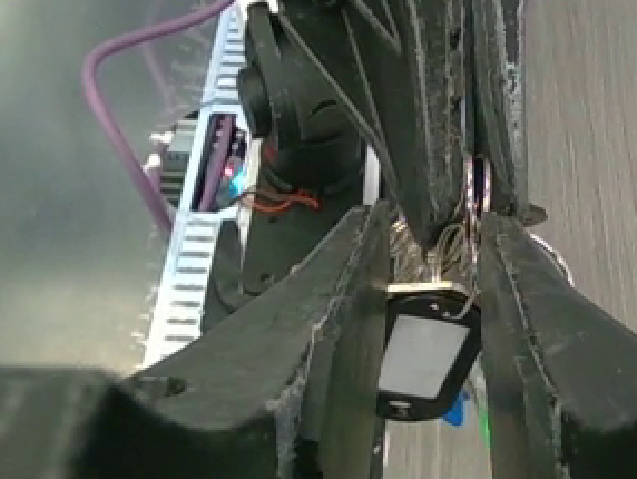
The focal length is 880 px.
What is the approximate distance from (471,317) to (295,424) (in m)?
0.102

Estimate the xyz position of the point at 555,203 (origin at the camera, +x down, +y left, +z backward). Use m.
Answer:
(-0.023, -0.158, -0.570)

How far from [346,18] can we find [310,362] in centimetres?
13.3

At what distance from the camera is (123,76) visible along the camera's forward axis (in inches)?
24.91

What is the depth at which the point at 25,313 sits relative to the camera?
0.548 metres

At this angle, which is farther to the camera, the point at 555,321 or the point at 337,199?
the point at 337,199

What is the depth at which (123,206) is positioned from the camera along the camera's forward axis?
580 mm

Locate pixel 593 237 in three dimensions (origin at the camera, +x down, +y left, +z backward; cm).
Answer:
(-0.1, -18.0, -55.6)

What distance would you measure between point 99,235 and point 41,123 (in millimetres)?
100

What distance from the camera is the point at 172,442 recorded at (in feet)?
0.152

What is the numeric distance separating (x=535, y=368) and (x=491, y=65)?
0.093 metres

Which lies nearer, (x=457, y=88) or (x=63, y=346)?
(x=457, y=88)

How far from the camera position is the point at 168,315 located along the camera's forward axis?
0.542m

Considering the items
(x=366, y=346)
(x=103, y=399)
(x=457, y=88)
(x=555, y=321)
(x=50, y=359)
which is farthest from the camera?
(x=50, y=359)

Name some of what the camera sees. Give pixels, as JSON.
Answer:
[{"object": "keyring", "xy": [455, 243]}]

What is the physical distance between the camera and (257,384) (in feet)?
0.256

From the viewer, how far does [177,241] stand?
56.6 cm

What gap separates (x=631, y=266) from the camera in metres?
0.546
